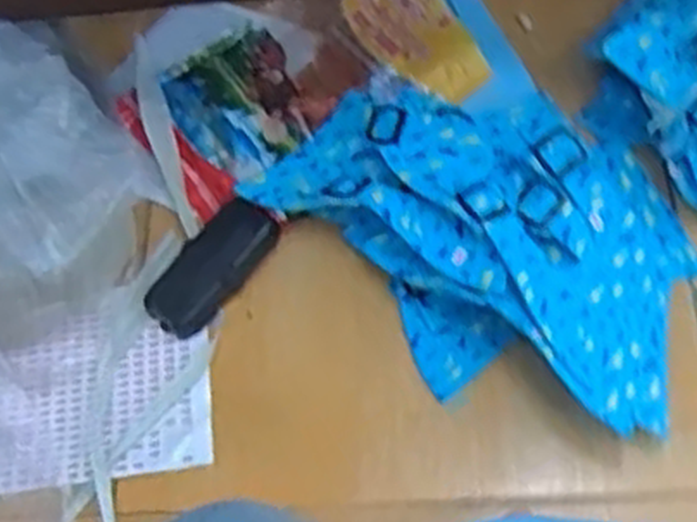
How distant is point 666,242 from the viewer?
0.75m

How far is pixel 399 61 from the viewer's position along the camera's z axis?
2.690ft

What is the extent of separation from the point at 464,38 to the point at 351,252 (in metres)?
0.20

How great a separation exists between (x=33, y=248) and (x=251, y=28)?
0.944 ft

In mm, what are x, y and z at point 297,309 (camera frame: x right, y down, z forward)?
(-37, 35, 749)

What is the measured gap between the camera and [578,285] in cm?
70.3

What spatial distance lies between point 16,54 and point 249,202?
0.20 m

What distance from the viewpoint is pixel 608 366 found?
67.7 centimetres

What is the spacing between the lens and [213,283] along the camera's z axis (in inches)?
29.72

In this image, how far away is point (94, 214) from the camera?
71.8 cm

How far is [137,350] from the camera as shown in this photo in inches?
29.49

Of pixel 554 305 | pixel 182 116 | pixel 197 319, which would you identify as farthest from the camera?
pixel 182 116

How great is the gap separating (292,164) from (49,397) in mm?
247

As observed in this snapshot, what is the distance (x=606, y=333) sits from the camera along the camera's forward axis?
0.69 meters

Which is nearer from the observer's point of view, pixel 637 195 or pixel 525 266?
pixel 525 266

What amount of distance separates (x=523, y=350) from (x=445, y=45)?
0.822 feet

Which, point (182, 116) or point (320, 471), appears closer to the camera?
point (320, 471)

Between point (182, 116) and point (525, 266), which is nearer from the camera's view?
point (525, 266)

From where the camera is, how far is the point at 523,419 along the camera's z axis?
71.1 centimetres

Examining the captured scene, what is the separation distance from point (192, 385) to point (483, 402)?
203 mm

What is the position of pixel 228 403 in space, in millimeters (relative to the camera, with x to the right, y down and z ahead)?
(-83, 98, 722)

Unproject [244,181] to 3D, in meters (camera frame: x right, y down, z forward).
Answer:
(-0.080, -0.061, 0.794)

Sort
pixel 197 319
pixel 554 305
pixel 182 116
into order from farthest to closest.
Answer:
pixel 182 116
pixel 197 319
pixel 554 305
